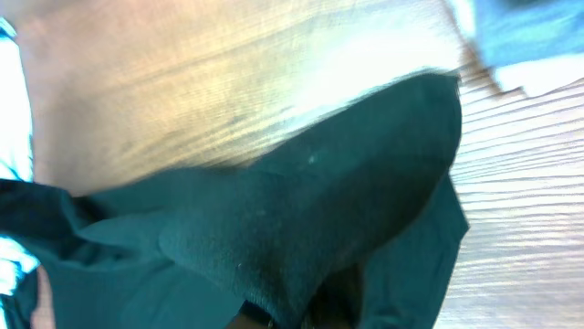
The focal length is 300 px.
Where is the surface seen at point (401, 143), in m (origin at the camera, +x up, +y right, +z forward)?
(0.020, 0.115, 0.303)

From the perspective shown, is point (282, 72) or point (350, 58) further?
point (282, 72)

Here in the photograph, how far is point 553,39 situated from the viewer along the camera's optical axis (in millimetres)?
221

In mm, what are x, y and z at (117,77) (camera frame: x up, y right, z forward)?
(130, -261, 445)

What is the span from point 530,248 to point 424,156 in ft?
0.436

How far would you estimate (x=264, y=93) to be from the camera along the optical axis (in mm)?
372

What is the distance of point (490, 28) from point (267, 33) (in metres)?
0.239

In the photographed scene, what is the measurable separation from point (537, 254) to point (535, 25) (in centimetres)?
21.0

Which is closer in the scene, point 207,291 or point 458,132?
point 458,132

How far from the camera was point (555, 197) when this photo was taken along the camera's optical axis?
28.1 centimetres

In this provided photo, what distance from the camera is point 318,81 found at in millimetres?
352

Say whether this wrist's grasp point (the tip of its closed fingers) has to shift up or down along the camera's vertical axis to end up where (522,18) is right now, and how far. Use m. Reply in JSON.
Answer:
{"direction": "up", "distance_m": 0.147}

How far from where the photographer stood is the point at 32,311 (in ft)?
1.618

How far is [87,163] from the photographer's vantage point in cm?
46.2

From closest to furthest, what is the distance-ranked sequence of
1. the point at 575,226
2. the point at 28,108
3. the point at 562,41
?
the point at 562,41, the point at 575,226, the point at 28,108

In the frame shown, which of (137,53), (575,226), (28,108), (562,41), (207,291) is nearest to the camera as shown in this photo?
(562,41)

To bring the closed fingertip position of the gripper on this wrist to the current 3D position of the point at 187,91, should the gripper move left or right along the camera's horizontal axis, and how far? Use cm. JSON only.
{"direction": "left", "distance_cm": 14.0}

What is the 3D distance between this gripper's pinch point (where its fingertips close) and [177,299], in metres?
0.369

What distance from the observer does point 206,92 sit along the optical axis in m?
0.398

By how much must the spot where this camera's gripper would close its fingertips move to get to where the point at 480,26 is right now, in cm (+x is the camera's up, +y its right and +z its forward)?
(15.1, 16.3, 15.5)

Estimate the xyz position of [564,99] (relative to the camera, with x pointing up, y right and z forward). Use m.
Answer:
(0.061, 0.262, 0.279)

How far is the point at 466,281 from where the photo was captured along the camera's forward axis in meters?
0.302

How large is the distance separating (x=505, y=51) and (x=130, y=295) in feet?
1.732

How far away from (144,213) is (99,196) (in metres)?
0.101

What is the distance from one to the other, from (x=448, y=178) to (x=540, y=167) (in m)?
0.083

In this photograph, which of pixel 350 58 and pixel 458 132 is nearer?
pixel 458 132

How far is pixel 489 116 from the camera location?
0.977 ft
